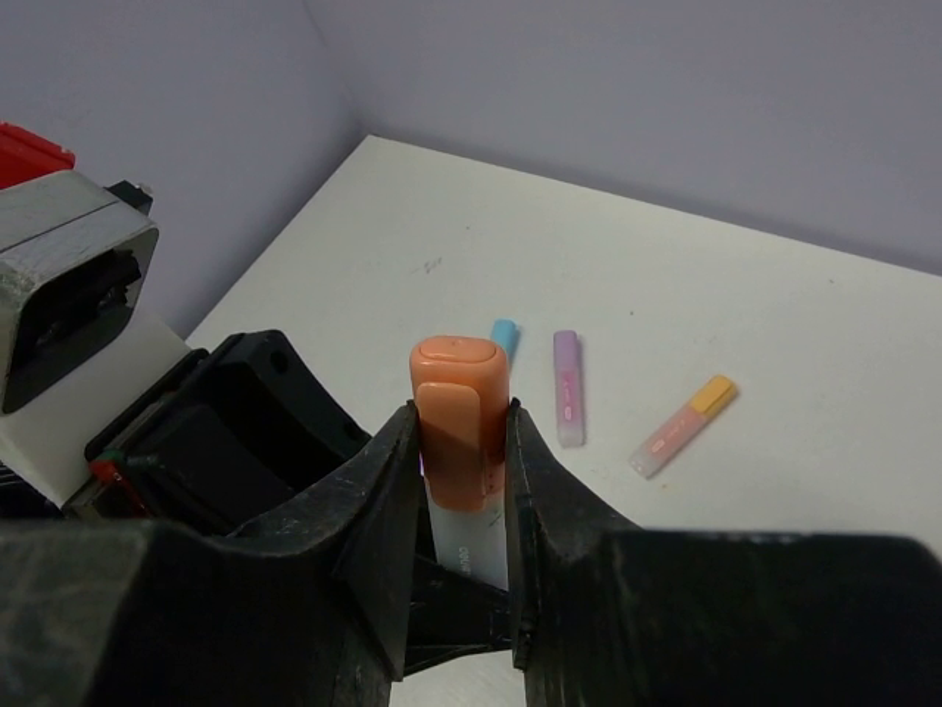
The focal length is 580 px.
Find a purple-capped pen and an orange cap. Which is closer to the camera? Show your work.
Purple-capped pen: at (567, 361), depth ≈ 56.1 cm
Orange cap: at (459, 371), depth ≈ 13.1 cm
Compare the depths: 13.1 < 56.1
Closer to the camera: orange cap
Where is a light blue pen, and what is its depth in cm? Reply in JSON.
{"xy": [508, 330], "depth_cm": 59.8}
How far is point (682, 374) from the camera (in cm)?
54.3
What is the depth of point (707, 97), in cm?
52.6
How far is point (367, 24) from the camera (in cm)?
69.9
